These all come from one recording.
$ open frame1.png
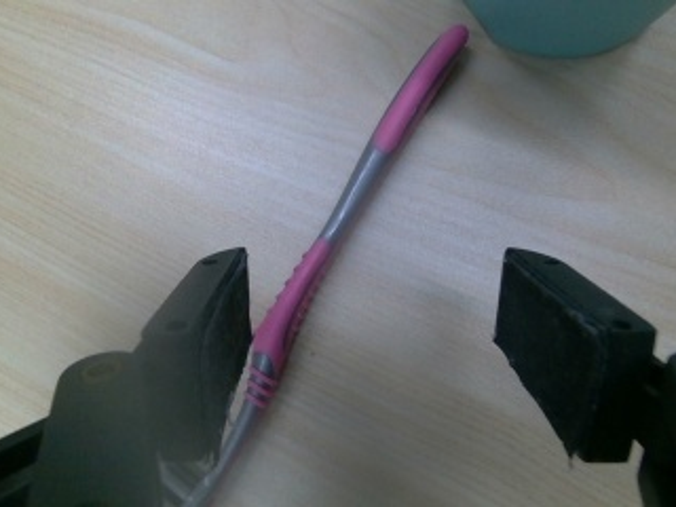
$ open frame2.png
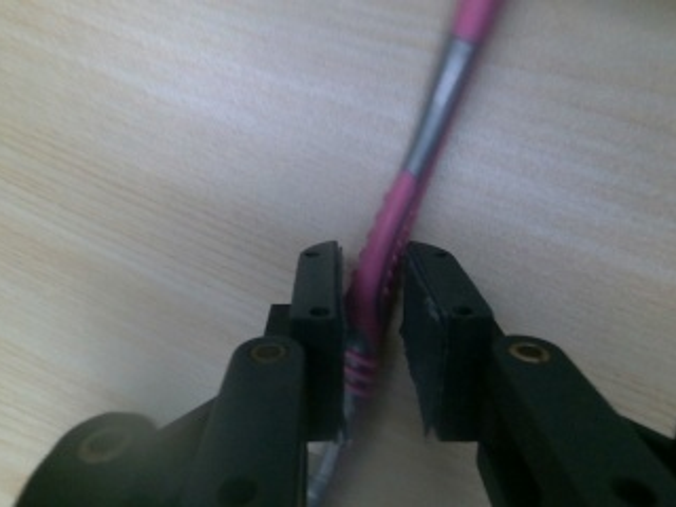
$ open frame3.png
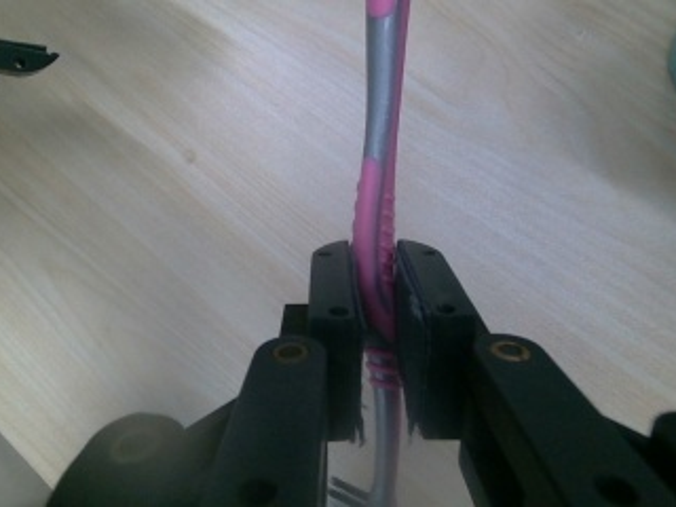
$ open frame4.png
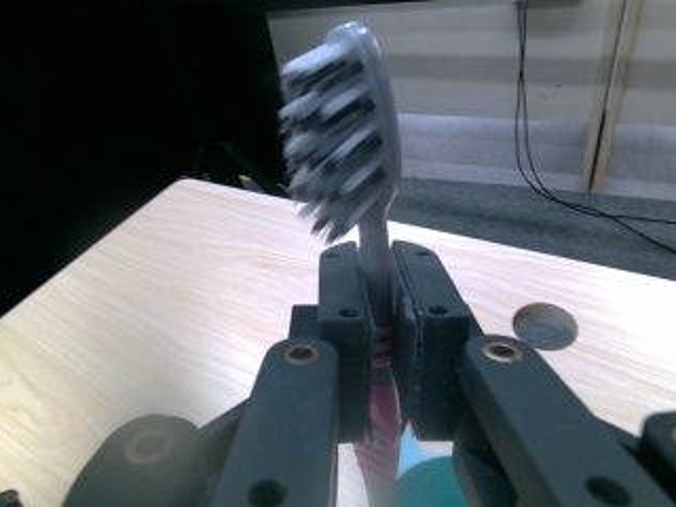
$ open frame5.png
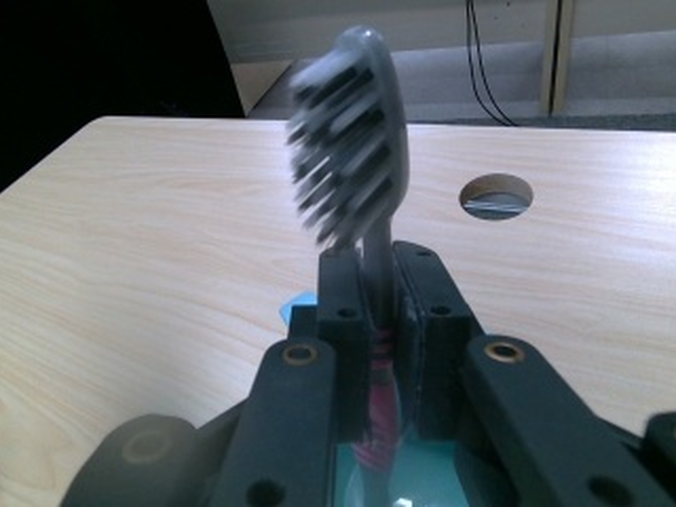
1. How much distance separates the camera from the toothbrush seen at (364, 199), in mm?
81 mm
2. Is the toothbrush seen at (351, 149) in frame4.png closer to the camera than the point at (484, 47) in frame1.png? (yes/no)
yes
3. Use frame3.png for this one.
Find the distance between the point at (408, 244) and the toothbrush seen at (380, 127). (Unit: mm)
28 mm
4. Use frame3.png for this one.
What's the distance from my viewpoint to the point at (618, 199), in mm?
168 mm
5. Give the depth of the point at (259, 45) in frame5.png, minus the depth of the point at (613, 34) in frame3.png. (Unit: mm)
1375 mm
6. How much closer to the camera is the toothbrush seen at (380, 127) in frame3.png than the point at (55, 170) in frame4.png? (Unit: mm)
946 mm
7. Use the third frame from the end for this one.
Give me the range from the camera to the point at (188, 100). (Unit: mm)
200 mm
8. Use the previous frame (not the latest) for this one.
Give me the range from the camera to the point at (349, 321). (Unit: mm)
77 mm
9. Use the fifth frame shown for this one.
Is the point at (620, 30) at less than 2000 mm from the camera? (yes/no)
yes
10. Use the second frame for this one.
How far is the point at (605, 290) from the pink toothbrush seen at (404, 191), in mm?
53 mm
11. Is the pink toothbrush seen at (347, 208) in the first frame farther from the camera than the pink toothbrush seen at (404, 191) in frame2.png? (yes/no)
yes
